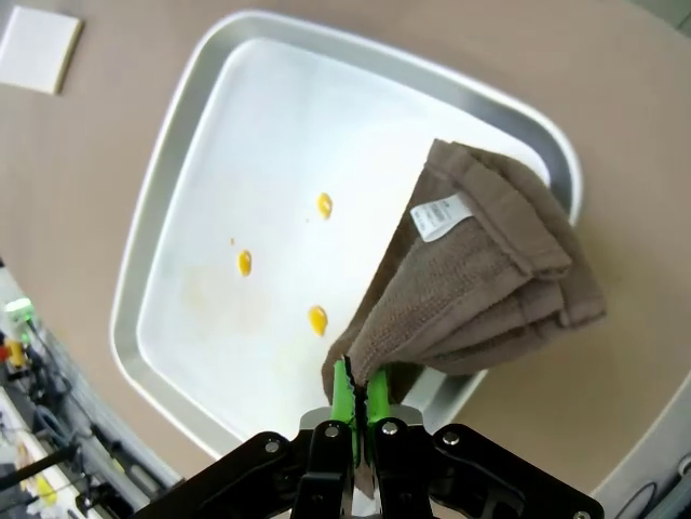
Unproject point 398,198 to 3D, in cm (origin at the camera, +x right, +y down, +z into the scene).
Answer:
(3.5, -4.6, 25.3)

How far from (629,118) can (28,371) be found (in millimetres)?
1195

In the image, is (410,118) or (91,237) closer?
(410,118)

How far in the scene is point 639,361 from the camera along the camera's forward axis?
0.676 ft

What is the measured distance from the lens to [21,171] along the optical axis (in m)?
0.454

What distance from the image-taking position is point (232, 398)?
33.3cm

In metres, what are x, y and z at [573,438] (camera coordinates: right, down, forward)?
(0.161, 0.119, 0.228)

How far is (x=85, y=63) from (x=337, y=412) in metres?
0.500

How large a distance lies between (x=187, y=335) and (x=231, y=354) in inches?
2.04

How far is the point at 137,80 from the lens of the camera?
330 mm

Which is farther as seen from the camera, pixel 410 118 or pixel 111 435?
pixel 111 435

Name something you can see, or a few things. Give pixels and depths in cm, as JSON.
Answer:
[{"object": "cloth", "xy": [486, 281], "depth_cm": 11.2}]

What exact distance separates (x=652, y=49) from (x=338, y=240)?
0.262 m

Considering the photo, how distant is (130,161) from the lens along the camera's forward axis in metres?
0.345

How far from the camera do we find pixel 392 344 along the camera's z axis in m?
0.122

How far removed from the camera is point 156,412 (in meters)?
0.388

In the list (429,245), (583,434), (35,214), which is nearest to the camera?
(429,245)

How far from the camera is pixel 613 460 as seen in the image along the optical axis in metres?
0.218
